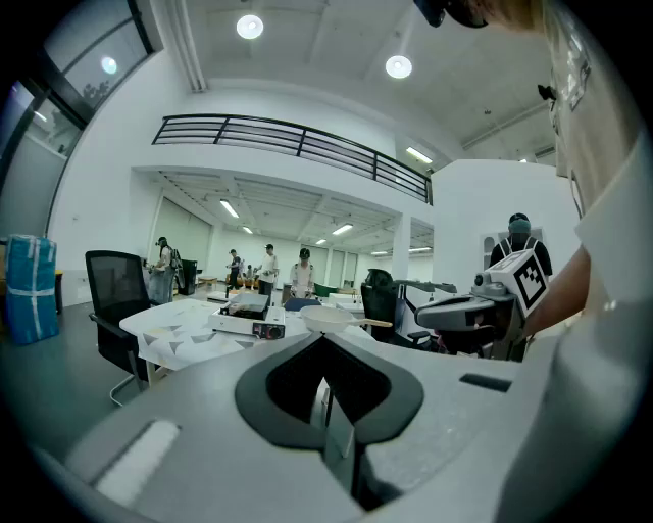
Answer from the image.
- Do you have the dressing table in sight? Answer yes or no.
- No
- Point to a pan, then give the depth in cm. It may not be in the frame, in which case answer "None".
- (330,317), 96 cm
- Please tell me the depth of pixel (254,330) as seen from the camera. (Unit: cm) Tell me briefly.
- Somewhere near 59 cm.
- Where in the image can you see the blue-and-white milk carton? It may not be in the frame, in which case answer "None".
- None
